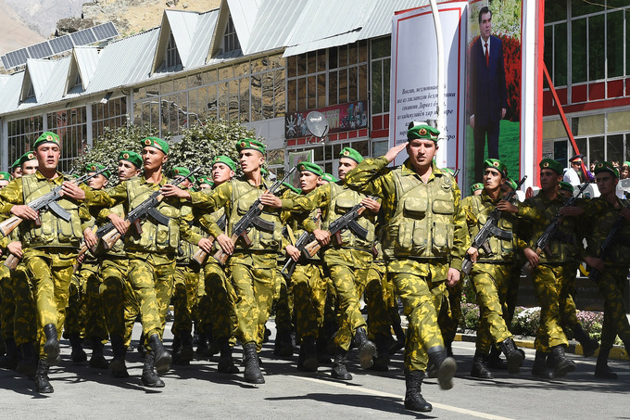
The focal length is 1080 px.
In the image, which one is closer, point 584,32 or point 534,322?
point 534,322

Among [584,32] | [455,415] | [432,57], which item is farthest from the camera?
[584,32]

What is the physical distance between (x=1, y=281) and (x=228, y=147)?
69.8 feet

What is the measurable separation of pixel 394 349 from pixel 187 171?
327cm

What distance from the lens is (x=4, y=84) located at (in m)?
69.8

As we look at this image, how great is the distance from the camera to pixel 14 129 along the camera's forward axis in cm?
6638

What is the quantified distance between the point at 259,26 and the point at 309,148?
7.06 meters

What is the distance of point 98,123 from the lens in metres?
56.7

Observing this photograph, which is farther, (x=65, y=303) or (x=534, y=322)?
(x=534, y=322)

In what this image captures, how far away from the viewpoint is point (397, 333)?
13.0m

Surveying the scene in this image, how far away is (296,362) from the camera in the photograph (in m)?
12.2

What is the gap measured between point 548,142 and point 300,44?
40.0ft

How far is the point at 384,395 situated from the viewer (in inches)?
360

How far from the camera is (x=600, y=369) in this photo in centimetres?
1073

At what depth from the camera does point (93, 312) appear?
38.7ft

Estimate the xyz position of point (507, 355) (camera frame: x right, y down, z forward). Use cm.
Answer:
(182, 138, 1027)

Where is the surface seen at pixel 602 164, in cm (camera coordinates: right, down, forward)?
(287, -45, 1081)

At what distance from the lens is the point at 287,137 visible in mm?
41906

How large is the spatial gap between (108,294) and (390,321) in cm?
293

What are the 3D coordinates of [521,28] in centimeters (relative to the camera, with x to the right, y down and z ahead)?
(413, -364, 2170)

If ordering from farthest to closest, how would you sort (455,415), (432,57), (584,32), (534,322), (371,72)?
(371,72) > (584,32) > (432,57) > (534,322) > (455,415)

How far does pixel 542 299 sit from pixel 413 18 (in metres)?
15.5

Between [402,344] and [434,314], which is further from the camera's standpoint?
[402,344]
